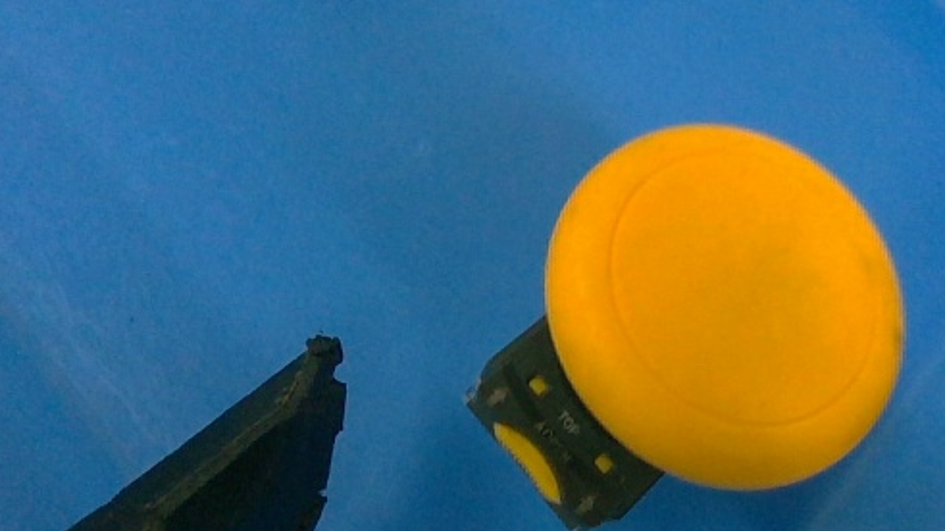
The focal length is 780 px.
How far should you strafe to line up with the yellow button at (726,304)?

right 0.6 cm

